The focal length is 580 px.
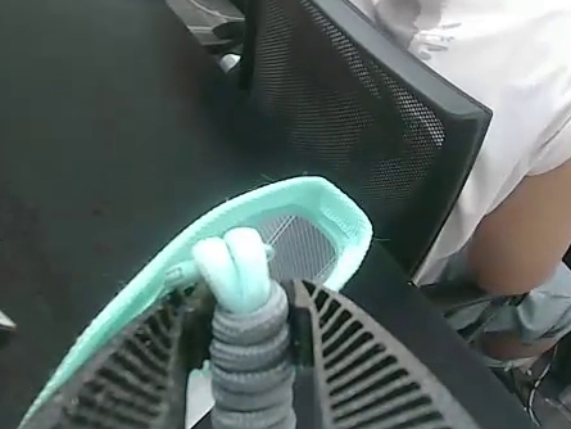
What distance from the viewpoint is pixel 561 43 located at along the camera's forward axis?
462 mm

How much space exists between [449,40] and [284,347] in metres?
0.42

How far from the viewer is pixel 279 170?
51.0cm

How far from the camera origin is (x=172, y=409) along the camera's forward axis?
0.311ft

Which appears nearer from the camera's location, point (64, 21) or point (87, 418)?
point (87, 418)

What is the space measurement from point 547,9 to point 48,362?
0.45 m

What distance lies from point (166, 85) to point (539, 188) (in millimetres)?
356

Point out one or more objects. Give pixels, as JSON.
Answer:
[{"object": "cord", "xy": [249, 335]}]

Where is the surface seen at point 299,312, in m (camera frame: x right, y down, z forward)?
(0.003, 0.020, 0.120)

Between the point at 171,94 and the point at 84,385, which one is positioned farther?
the point at 171,94

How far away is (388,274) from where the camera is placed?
48.3 centimetres

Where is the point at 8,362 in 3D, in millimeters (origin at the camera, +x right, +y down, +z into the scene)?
(-148, 79, 319)

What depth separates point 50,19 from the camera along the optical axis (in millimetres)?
504

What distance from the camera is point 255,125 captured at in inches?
20.90

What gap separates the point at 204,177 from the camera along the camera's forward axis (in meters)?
0.46

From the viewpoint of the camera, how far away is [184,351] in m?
0.11
